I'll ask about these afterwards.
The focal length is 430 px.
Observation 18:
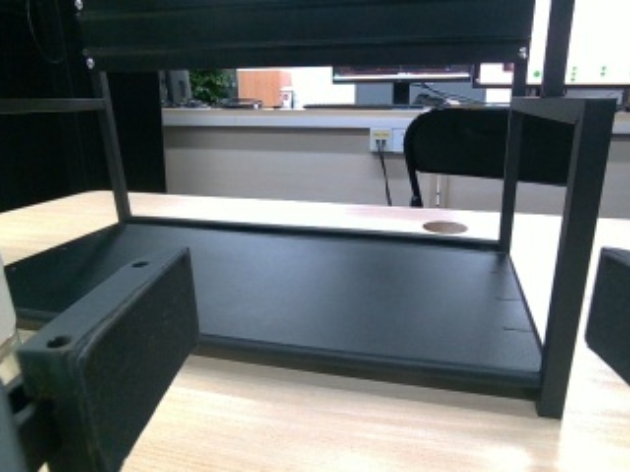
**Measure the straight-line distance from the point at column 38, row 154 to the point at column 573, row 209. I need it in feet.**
Approx. 4.7 ft

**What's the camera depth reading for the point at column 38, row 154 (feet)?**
Approx. 4.3 ft

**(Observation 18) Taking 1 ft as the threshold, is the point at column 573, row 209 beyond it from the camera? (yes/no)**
No

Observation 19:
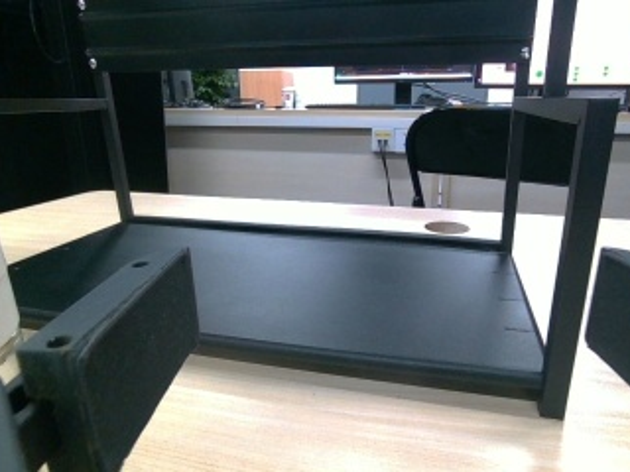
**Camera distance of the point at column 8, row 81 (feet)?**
Approx. 4.4 ft

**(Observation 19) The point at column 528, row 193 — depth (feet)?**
Approx. 4.8 ft

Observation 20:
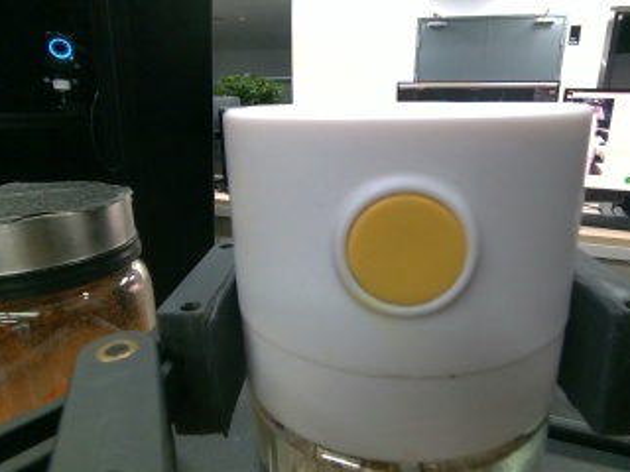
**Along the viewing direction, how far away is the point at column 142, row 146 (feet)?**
Approx. 4.5 ft

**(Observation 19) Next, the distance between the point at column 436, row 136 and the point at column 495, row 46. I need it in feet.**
Approx. 2.6 ft

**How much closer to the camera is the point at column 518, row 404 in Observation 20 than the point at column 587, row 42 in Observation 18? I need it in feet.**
4.8 ft

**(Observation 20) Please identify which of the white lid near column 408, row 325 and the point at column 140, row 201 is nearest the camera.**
The white lid near column 408, row 325

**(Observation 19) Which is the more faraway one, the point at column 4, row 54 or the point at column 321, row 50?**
The point at column 4, row 54

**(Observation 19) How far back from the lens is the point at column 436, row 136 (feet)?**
Approx. 3.4 ft

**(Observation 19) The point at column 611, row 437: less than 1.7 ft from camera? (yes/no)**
Yes

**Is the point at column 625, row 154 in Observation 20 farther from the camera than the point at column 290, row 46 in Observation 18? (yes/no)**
Yes

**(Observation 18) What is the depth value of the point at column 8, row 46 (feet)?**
Approx. 4.4 ft

